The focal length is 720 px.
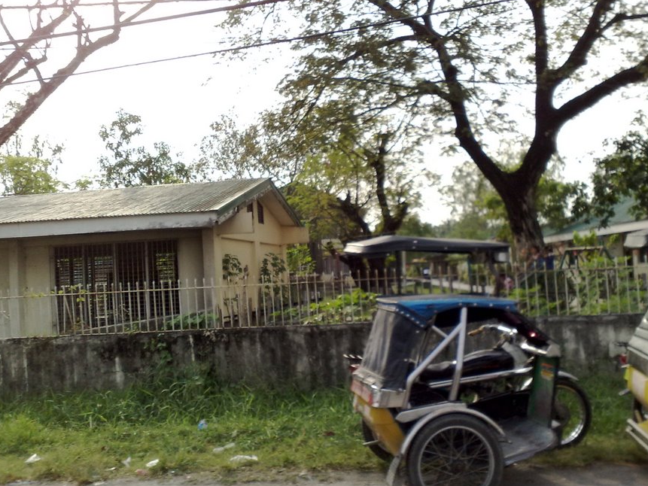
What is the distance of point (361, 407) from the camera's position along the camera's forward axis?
583 centimetres

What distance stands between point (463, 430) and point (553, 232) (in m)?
24.4

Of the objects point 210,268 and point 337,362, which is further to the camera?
point 210,268

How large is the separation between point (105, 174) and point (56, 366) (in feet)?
90.4

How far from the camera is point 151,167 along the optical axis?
34910 mm

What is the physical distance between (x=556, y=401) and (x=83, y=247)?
10.9m

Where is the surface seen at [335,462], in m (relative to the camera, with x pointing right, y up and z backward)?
(0.10, -1.97, -6.46)

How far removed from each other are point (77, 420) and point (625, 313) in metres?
6.55

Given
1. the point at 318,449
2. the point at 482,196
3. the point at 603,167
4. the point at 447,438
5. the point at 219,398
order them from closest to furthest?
the point at 447,438
the point at 318,449
the point at 219,398
the point at 603,167
the point at 482,196

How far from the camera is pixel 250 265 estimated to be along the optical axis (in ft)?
56.3

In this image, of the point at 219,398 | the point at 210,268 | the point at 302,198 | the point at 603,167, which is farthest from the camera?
the point at 302,198

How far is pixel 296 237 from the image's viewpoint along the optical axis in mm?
20647

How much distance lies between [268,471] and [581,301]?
14.8 feet

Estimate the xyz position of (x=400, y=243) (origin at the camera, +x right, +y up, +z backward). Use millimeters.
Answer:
(671, -3, -6292)

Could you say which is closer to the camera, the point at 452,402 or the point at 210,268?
the point at 452,402

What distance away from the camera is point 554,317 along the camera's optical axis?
867 cm

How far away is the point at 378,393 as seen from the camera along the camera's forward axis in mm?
5442

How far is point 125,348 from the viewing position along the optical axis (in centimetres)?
902

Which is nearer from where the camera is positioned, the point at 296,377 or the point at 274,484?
the point at 274,484

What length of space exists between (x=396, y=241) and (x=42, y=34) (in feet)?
20.3

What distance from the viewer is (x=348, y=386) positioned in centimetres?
855

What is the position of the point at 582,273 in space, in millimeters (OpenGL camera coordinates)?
(3119, -367, -8655)

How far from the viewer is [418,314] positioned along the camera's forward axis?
5557mm
